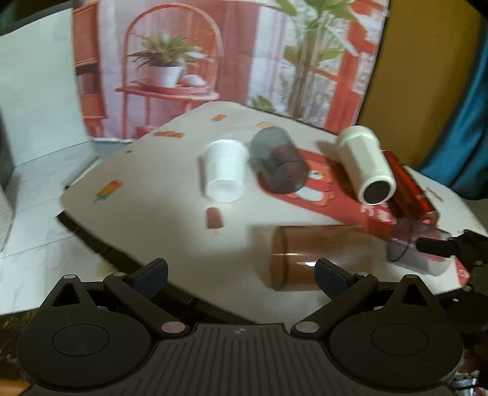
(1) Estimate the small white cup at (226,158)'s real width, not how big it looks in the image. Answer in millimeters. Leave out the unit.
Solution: 53
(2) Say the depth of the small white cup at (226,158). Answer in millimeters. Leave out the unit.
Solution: 286
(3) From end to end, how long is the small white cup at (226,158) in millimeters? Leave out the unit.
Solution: 85
